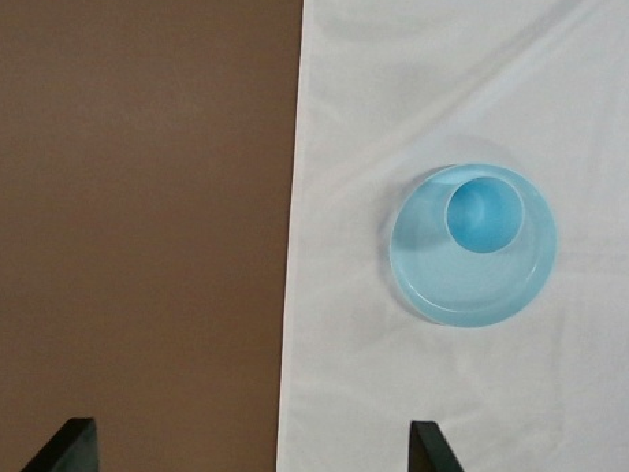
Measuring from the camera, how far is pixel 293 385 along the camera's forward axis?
0.622 metres

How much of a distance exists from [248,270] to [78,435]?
0.470m

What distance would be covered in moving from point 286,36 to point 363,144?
0.142m

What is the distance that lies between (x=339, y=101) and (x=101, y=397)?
0.443 metres

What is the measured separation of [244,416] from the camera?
62.5 centimetres

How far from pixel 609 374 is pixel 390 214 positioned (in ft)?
1.055

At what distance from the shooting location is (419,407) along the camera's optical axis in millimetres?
630

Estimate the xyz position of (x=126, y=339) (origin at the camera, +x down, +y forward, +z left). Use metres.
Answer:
(0.122, 0.609, 0.222)

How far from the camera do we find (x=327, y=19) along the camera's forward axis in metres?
0.571

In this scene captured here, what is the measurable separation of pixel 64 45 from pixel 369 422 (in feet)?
1.804

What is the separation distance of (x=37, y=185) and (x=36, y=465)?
0.539 meters

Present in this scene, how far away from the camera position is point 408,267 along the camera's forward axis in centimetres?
60.2

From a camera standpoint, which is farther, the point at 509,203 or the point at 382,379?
the point at 382,379

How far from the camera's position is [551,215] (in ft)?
1.980

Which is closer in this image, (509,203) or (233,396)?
(509,203)

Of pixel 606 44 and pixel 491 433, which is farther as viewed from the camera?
pixel 491 433

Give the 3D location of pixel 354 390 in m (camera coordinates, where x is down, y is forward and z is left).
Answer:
(0.183, 0.624, -0.047)

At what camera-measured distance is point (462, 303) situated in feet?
1.998

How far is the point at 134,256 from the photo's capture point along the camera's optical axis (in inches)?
23.48

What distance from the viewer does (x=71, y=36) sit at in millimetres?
564

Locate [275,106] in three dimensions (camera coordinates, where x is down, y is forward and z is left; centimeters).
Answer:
(-14.1, 58.1, 4.3)
